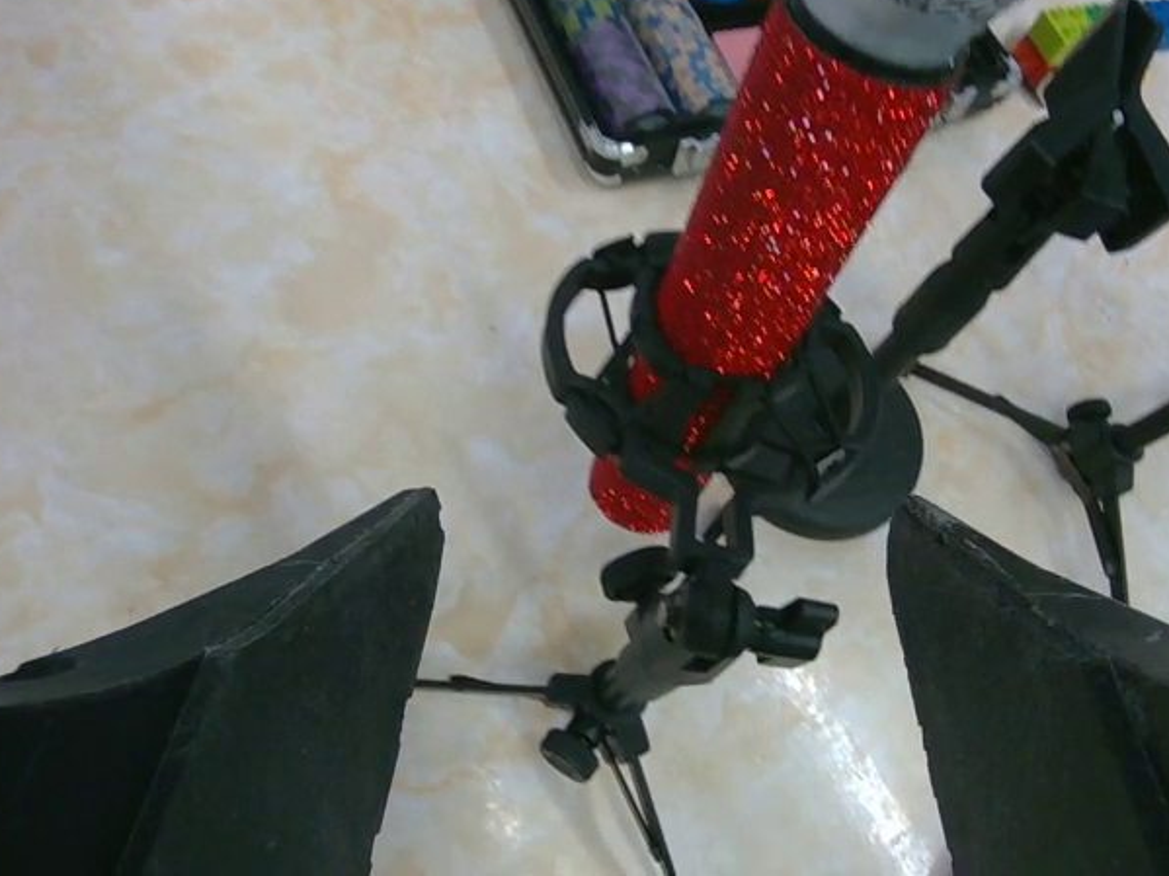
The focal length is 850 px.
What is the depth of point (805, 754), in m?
0.366
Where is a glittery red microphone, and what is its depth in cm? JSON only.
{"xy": [886, 2], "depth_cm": 14.0}
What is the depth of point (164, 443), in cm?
36.4
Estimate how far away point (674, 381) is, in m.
0.213
